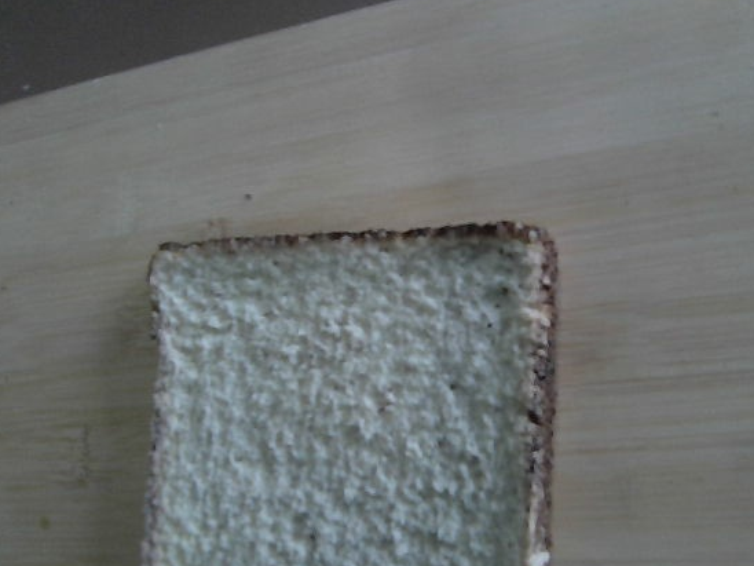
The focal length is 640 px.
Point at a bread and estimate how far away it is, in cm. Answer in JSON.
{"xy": [352, 427], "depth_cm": 15.7}
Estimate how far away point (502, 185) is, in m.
0.165
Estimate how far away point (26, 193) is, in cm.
21.1
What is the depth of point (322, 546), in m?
0.158
